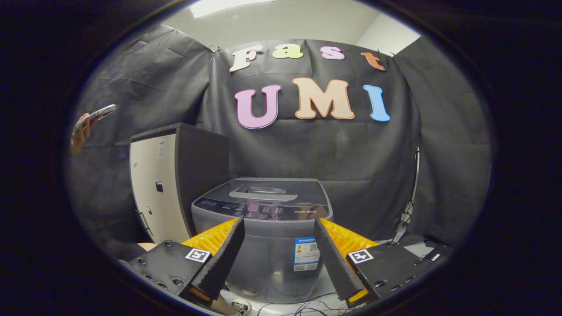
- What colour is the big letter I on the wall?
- The letter I is blue.
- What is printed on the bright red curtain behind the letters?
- The curtain is dark grey or black, not red, and looks plain.
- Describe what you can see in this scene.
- A wide-angle view shows a corner draped in dark fabric, with colourful letters fixed to the back. A grey top-loading washing machine stands in the middle with a tall cabinet to its left. Two black and yellow gripper fingers reach in from the bottom, and a hand holding something is visible at the far left.
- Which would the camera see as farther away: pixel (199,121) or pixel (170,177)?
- pixel (199,121)
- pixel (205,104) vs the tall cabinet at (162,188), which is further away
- pixel (205,104)
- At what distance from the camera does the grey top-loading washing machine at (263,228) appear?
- 23.0cm
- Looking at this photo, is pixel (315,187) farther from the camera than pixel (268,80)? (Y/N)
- N
